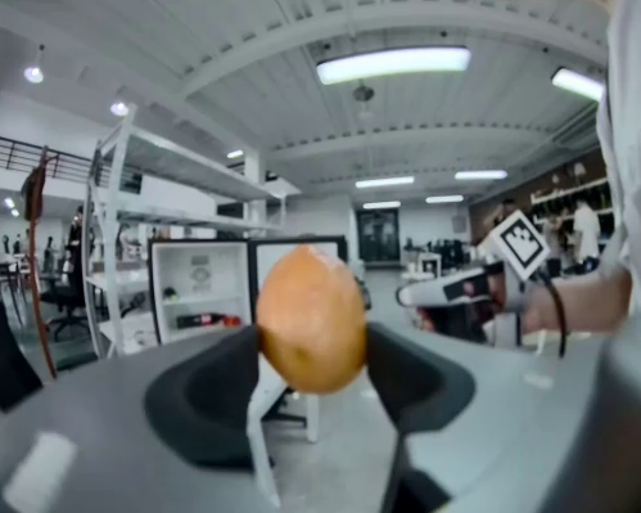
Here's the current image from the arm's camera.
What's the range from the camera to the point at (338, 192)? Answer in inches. 207.5 inches
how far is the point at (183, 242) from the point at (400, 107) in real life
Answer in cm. 266.0 centimetres
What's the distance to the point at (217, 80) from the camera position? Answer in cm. 129.9 centimetres
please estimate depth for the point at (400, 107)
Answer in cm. 189.3 centimetres
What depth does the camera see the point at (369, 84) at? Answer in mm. 1528 millimetres
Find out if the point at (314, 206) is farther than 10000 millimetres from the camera No
